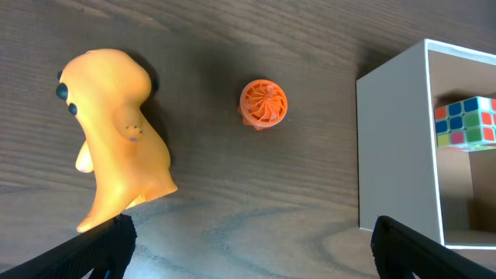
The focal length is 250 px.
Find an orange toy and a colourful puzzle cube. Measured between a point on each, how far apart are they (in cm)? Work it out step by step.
Orange toy: pixel (104, 88), depth ≈ 19.6 cm
Colourful puzzle cube: pixel (466, 118), depth ≈ 30.8 cm
Difference in the image plane ≈ 38.2 cm
Depth difference = 30.8 − 19.6 = 11.2 cm
Distance = √(difference in the image plane² + depth difference²) = √(38.2² + 11.2²) = 39.8 cm
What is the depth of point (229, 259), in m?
0.254
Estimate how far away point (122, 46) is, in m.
0.264
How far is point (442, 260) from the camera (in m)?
0.062
